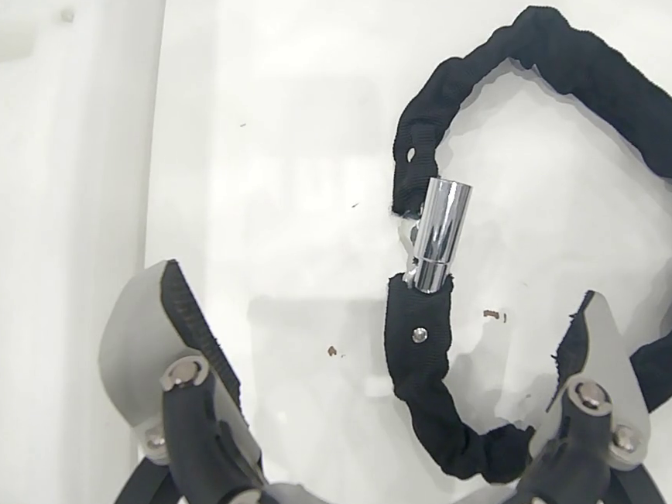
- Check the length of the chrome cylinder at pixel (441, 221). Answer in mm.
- Approximately 48 millimetres.
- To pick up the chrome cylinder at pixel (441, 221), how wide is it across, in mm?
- I'd estimate 20 millimetres.
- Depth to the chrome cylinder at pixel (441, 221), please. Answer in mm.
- The camera is 154 millimetres from the chrome cylinder at pixel (441, 221).
